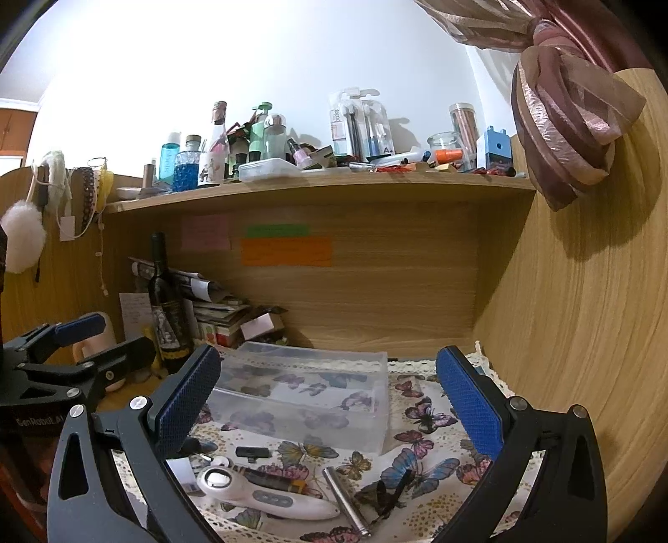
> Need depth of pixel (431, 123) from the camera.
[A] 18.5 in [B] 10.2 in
[A]
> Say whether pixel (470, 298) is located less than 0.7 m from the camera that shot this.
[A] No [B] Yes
[B]
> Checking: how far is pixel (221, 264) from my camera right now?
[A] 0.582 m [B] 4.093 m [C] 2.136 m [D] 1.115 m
[A]
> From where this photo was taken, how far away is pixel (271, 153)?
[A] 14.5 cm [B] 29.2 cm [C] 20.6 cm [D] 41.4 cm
[D]
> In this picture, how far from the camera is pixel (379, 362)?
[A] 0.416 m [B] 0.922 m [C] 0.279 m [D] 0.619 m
[A]
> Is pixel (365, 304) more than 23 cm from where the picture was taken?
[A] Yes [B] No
[A]
